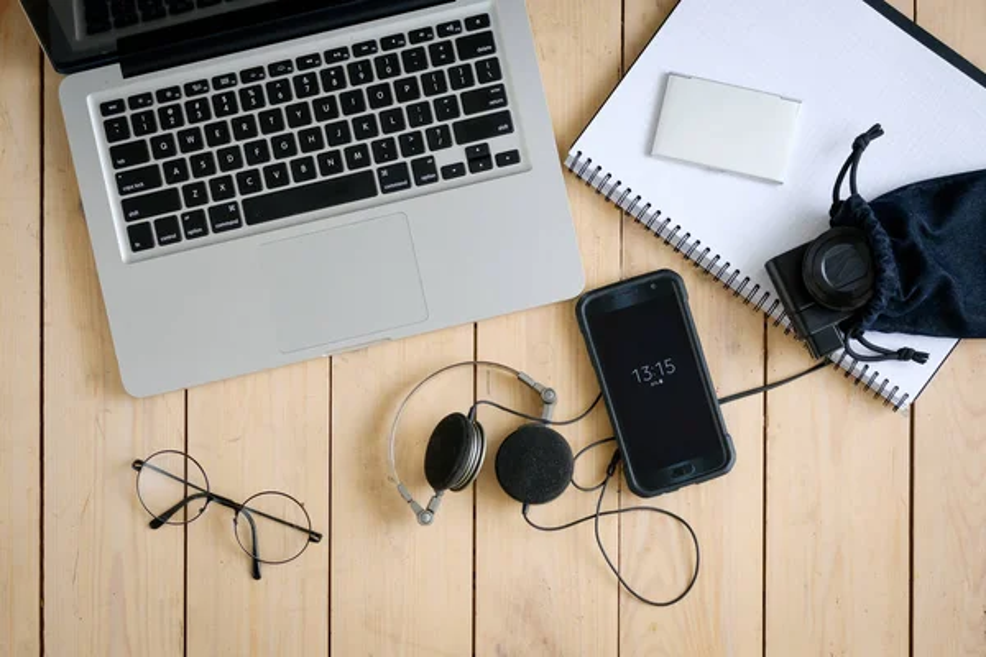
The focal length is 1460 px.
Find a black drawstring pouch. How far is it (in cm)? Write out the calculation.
Position in the image: (919, 255)
Endpoints: (878, 125), (926, 360)
Size in the image = √((926 - 878)² + (360 - 125)²) = 240 px
Real size ≈ 16.2 cm
Depth = focal length × real size / size in the image = 1460 × 16.2 / 240 = 98.5 cm
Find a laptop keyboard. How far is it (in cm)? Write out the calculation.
Position in the image: (309, 133)
Endpoints: (115, 179), (503, 87)
Size in the image = √((503 - 115)² + (179 - 87)²) = 399 px
Real size ≈ 26.9 cm
Depth = focal length × real size / size in the image = 1460 × 26.9 / 399 = 98.4 cm
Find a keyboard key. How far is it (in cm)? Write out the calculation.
Position in the image: (309, 197)
Endpoints: (244, 212), (375, 183)
Size in the image = √((375 - 244)² + (212 - 183)²) = 134 px
Real size ≈ 9.1 cm
Depth = focal length × real size / size in the image = 1460 × 9.1 / 134 = 99.1 cm
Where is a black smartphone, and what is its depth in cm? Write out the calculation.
Position in the image: (656, 383)
Endpoints: (625, 281), (686, 485)
Size in the image = √((686 - 625)² + (485 - 281)²) = 213 px
Real size ≈ 14.7 cm
Depth = focal length × real size / size in the image = 1460 × 14.7 / 213 = 100.8 cm
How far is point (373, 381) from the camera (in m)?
1.023
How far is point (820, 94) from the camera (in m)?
1.009
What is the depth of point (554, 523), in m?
1.014
